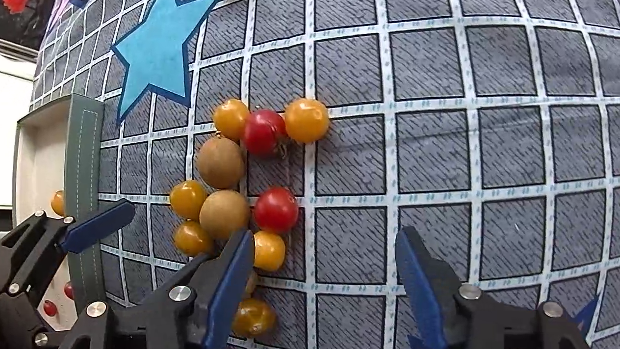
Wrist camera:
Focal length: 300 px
The blue star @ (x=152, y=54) gets reached by a sideways scan starting at the image centre if the scan goes which way, left or right?
Answer:
left
If you spun the picture half a turn, which of the red tomato @ (x=275, y=207) or the blue star would sit higher in the frame?
Answer:
the red tomato
If detections are sorted by top-left-origin y in ascending order, which comes first, the red tomato @ (x=275, y=207) or the blue star?
Answer:
the blue star
The blue star would end up on which side, left or right, if the picture were turned through 360°?
Answer:
left
